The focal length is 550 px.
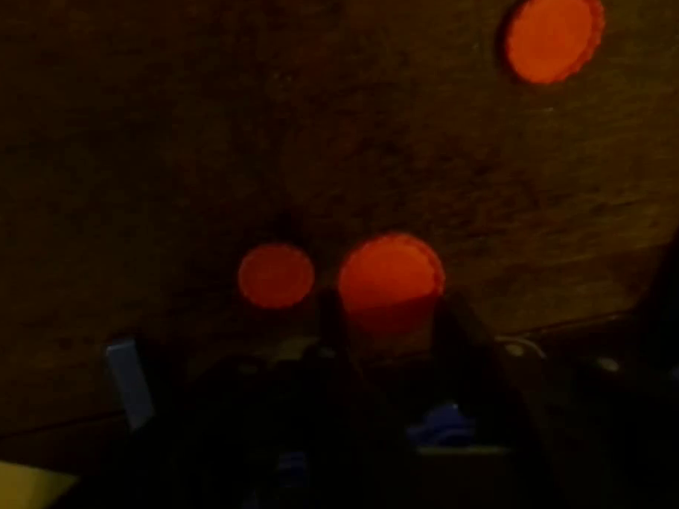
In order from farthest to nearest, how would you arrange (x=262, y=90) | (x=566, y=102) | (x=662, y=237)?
(x=662, y=237) → (x=566, y=102) → (x=262, y=90)

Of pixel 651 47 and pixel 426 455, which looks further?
pixel 651 47

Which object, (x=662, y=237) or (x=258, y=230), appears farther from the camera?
(x=662, y=237)

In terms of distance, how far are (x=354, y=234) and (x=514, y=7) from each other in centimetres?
10.0

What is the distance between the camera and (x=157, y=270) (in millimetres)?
226

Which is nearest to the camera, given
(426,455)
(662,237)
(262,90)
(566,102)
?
(426,455)

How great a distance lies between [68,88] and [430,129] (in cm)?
13.0

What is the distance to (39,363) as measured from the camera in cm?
24.3

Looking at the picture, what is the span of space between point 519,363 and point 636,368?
0.025 metres

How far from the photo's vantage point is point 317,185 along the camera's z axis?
0.215 meters

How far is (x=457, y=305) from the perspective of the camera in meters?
0.158

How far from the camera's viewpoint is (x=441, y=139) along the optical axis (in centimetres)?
21.3

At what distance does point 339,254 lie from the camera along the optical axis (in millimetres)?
236

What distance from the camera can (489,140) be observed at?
216 mm

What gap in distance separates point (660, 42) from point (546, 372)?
0.145 meters

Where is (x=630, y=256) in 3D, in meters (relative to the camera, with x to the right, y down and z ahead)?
(0.132, 0.001, 0.263)

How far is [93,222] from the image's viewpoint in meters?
0.208

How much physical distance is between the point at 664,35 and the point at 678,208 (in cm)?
8.1

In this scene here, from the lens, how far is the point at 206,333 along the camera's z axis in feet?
0.819

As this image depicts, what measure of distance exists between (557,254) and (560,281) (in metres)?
0.017

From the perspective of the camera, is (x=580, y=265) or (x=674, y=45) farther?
(x=580, y=265)

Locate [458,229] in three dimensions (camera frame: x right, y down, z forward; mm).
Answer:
(51, -11, 239)

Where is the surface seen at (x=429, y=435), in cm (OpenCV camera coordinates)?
(3.2, 6.5, 20.0)
